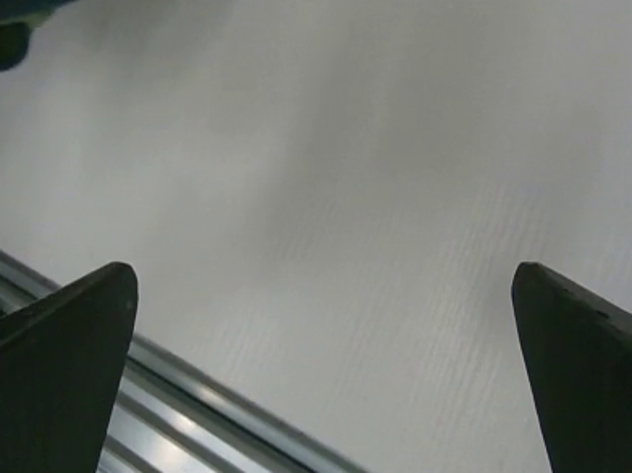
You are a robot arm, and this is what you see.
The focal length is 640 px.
Estimate the distance that separates the surface at (236, 288) and the surface at (338, 68).
Answer: It's about 14.6 centimetres.
Range to the surface at (311, 41)?
Answer: Somewhere near 37.7 centimetres.
Work out how far the surface at (333, 297) is from the camera's viewpoint.
Answer: The depth is 36.5 centimetres.
distance from camera to the surface at (152, 230)?
Answer: I'd say 42.0 centimetres.
Camera distance of the surface at (338, 68)?
Answer: Roughly 36.8 centimetres.
